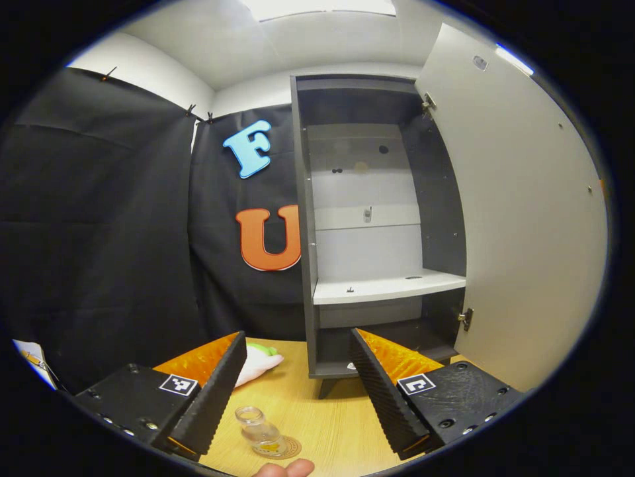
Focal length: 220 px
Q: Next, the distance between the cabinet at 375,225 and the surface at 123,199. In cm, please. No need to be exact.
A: Roughly 90 centimeters.
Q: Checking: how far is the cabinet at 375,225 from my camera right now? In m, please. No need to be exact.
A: I'd say 0.63 meters.
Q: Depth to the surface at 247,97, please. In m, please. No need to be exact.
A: About 1.30 meters from the camera.
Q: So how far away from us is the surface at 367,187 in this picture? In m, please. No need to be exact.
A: 0.64 meters, roughly.
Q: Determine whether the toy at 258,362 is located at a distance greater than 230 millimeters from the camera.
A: yes
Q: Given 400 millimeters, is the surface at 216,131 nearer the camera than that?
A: no
